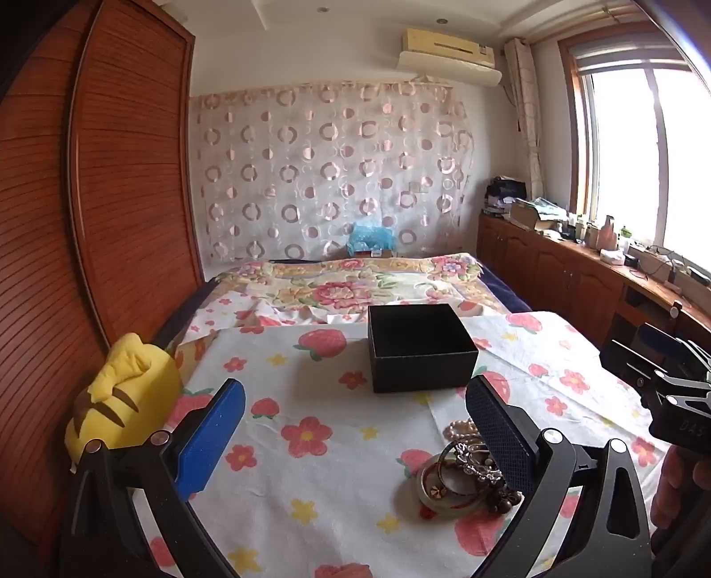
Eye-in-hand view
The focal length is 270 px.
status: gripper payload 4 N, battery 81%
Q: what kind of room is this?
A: a bedroom
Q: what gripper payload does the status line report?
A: 4 N
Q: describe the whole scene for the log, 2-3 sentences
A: A bedroom seen over a bed covered with patterned cloths, with an open black box and a pile of jewelry on the nearest cloth. Black gripper jaws reach in from the bottom, and a yellow plush-looking item sits at the left by reddish-brown wooden panels. A patterned curtain hangs at the back, with a cluttered wooden cabinet under a window on the right.
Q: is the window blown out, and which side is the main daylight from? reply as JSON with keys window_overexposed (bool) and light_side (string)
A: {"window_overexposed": true, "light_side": "right"}
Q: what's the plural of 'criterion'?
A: criteria
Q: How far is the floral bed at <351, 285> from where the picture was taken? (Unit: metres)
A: 1.33 m.
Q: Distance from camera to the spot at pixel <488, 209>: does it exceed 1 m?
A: Yep
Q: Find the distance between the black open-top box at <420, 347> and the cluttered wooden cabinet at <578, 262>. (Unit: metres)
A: Just about 1.39 m.
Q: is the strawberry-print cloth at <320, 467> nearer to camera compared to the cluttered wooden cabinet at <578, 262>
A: Yep
